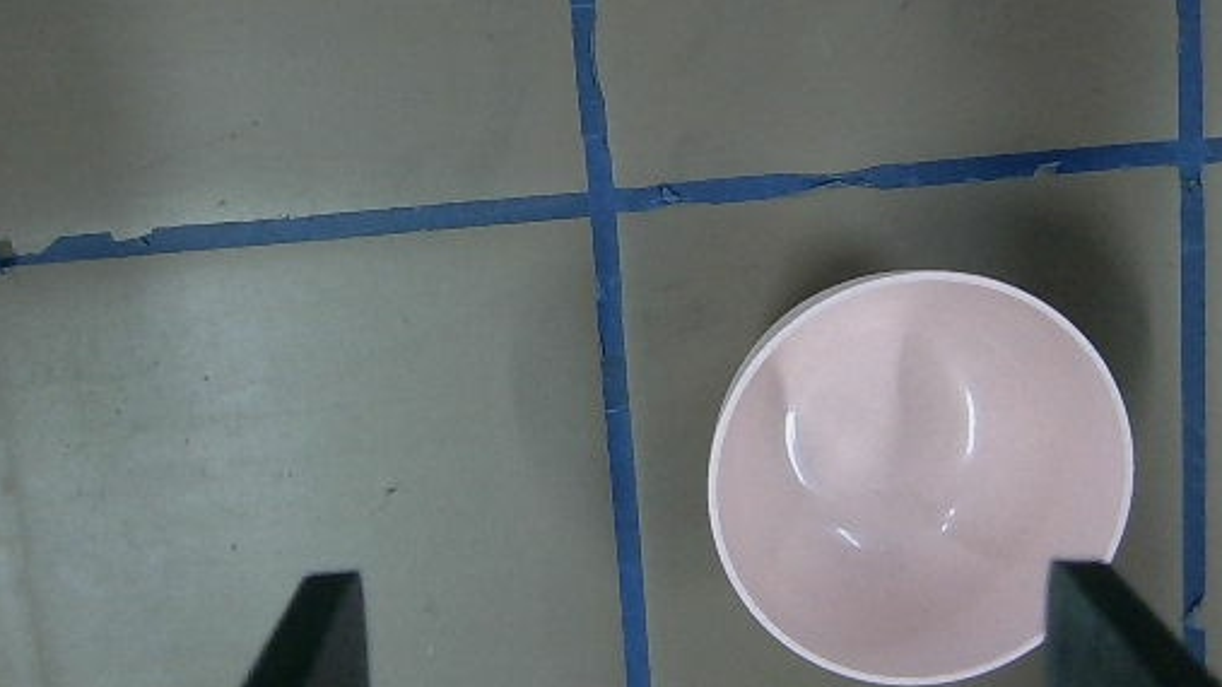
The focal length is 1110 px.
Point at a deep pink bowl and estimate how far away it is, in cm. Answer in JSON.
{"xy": [924, 439], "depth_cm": 45.2}
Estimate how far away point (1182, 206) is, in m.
0.45
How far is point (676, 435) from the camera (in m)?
0.45
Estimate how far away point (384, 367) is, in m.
0.44
